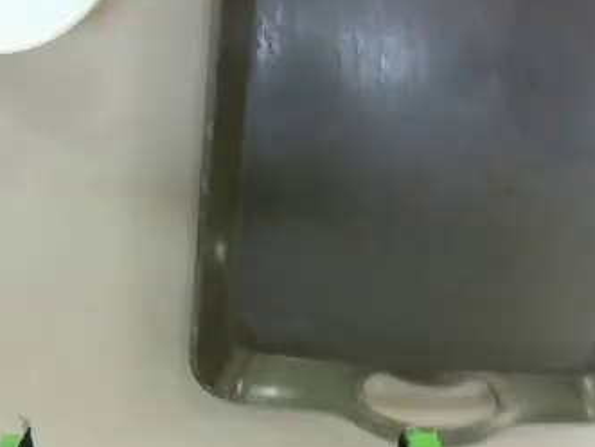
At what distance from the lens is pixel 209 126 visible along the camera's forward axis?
0.301 metres

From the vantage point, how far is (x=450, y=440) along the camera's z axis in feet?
1.199

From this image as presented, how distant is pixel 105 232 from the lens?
34.7cm

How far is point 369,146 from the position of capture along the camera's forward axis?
1.102 ft

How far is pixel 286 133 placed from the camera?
33.1cm

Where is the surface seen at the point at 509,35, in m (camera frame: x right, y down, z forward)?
(0.111, -0.098, 0.319)

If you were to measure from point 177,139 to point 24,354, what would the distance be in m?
0.167

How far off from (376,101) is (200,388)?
198mm

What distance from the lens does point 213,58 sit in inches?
11.46

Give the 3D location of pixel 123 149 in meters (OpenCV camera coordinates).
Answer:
(-0.090, -0.039, 0.332)

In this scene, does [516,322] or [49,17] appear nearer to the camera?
[49,17]

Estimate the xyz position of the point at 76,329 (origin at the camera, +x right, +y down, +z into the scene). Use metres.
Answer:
(-0.130, 0.062, 0.366)

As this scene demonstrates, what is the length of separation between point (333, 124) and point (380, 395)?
0.164 meters

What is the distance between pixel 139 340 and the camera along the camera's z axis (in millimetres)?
370

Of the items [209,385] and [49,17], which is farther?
[209,385]

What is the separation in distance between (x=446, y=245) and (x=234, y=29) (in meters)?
0.163

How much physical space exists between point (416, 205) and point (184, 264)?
131 mm

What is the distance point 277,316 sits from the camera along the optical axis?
36.7 cm

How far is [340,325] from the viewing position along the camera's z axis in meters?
0.371

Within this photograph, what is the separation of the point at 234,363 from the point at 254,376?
0.014 m
